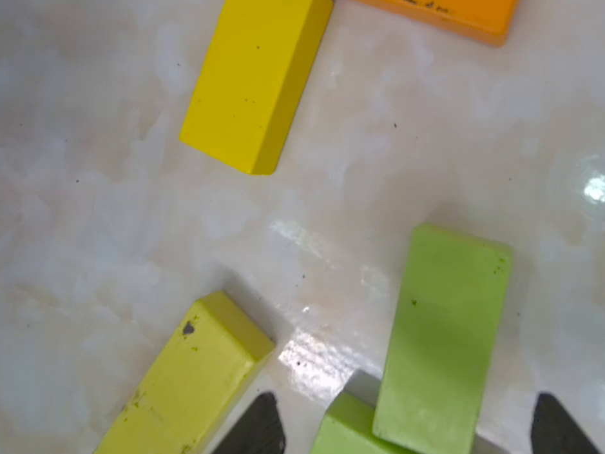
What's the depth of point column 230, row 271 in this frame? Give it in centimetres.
roughly 17.1 centimetres

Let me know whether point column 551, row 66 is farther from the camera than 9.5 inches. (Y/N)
N

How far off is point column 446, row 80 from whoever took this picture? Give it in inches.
roughly 5.1 inches

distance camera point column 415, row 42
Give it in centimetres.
roughly 13.4 centimetres

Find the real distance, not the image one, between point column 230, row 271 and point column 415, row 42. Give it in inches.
roughly 3.9 inches

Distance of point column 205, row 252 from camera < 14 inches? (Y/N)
Y

